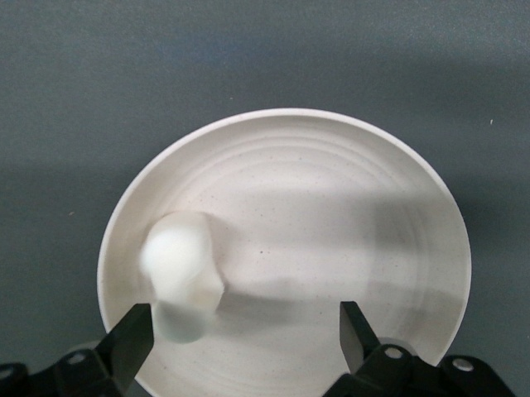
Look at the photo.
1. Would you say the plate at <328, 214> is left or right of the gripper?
Pretty sure it's right.
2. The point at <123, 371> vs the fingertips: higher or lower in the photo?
In the photo, the point at <123, 371> appears lower than the fingertips.
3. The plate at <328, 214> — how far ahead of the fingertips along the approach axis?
0.026 m forward.
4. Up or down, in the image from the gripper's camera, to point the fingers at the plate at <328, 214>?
Up, in the camera frame.
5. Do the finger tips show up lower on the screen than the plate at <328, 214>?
Yes.
